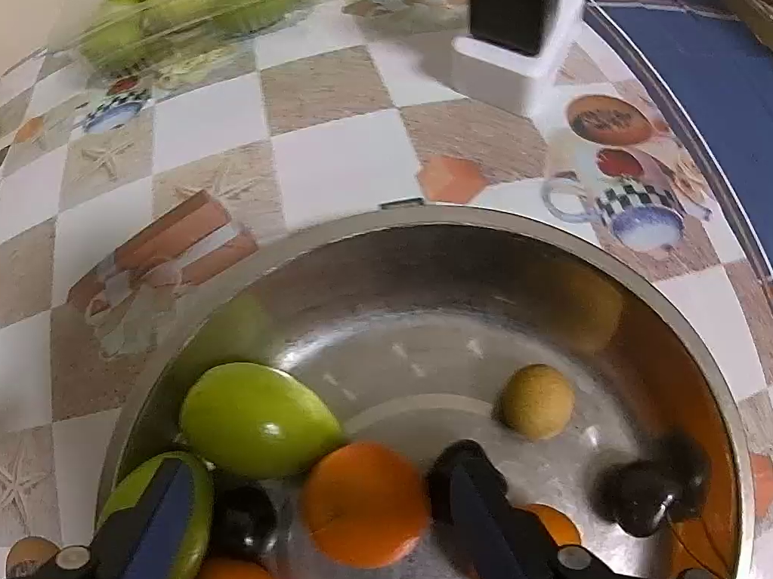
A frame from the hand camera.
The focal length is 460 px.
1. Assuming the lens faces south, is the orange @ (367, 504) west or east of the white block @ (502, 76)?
East.
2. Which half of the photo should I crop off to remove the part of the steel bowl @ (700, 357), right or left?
Right.
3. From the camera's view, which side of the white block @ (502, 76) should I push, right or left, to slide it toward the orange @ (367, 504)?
Right.
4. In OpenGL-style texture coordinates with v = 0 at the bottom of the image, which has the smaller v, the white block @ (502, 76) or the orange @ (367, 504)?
The orange.
